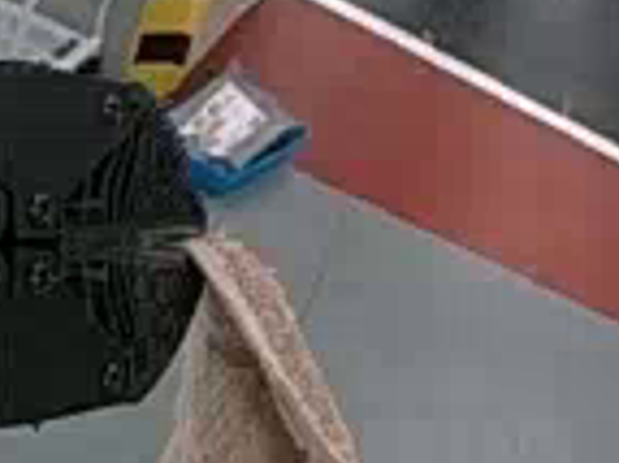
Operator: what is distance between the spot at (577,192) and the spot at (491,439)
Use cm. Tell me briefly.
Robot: About 109 centimeters apart.
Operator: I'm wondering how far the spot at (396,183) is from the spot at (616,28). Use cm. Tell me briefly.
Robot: Roughly 203 centimeters.
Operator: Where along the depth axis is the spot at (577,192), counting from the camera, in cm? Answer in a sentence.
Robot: That's 265 centimeters.
